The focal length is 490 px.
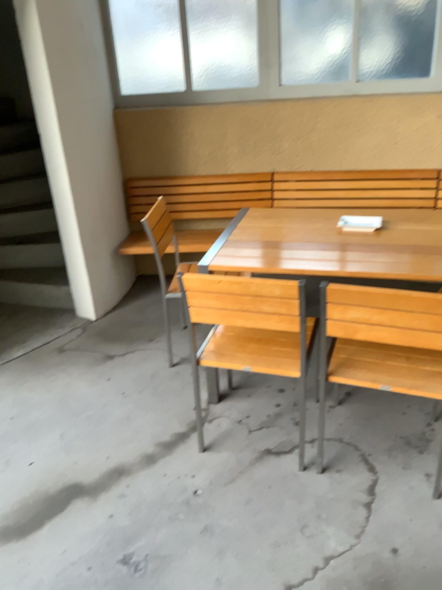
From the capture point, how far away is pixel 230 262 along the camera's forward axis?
2.14m

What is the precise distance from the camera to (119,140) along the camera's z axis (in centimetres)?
353

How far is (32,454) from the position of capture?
217cm

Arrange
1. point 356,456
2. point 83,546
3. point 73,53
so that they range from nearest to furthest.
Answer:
point 83,546, point 356,456, point 73,53

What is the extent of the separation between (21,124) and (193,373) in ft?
10.8

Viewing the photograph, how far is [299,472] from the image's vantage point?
198cm

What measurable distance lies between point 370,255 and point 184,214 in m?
1.79

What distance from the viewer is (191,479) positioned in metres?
1.98

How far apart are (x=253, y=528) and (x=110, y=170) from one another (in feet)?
8.66

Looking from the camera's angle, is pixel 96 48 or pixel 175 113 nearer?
pixel 96 48

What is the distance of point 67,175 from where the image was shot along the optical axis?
289cm

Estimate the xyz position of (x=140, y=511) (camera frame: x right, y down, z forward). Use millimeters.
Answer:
(-299, 837, 1845)

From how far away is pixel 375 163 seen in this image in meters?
3.33

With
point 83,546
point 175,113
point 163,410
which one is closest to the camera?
point 83,546

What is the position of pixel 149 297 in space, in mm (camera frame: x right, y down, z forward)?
(-525, 65, 3664)

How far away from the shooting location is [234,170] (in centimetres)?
352

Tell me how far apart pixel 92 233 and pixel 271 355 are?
67.6 inches

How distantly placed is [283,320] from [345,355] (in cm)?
38

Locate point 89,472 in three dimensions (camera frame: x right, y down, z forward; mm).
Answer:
(-540, 762, 2039)

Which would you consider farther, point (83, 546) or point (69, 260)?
point (69, 260)

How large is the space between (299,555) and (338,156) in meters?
2.56

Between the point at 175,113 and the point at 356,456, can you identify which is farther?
the point at 175,113

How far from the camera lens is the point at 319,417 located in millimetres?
2285
